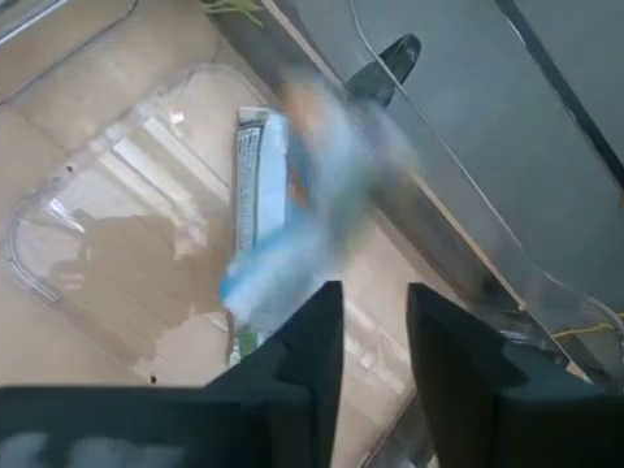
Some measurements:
**Question:** Estimate depth: point 172,378.
**Answer:** 216 mm

**Question:** Where in the image do you see a blue granola bar, and how far from the camera (in millimetres)? Write "skip" for anything that's not in the picture.
**Answer:** 272,269, 210 mm

**Question:** Check whether the camera can see a pale bar. (Y/N)
**Answer:** Y

